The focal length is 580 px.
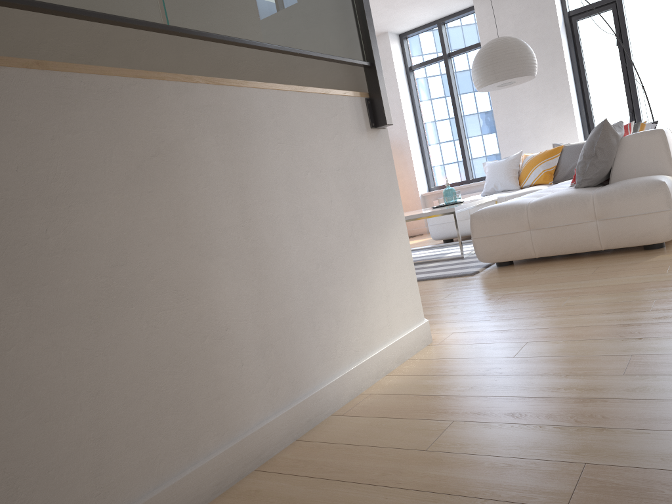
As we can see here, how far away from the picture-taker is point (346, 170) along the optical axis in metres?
2.11

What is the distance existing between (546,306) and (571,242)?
1240mm

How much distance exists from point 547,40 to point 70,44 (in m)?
6.57

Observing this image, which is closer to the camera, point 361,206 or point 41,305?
point 41,305

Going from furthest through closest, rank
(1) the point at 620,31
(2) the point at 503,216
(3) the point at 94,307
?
(1) the point at 620,31 > (2) the point at 503,216 > (3) the point at 94,307

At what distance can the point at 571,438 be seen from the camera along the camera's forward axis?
1352 millimetres

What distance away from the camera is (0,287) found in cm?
109

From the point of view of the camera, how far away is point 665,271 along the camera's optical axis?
2.89m

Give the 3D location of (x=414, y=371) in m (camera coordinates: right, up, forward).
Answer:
(0.28, -0.43, 2.10)

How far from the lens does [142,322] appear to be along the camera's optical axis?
52.2 inches

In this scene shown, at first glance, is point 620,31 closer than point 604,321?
No

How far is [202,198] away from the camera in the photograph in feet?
5.00

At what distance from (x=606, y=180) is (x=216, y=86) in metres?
3.70

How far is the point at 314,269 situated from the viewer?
188 centimetres

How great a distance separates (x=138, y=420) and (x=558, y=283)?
2475 mm

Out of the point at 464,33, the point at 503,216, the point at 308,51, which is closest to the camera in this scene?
the point at 308,51

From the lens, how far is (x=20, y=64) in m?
1.17

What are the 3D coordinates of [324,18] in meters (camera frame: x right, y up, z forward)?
(-0.04, 0.82, 2.05)

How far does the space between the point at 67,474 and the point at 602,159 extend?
3.71 metres

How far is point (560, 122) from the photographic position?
7378mm

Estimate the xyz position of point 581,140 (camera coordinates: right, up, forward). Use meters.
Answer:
(3.14, 1.43, 7.43)

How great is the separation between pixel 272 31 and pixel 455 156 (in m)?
7.22

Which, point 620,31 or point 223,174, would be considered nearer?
point 223,174
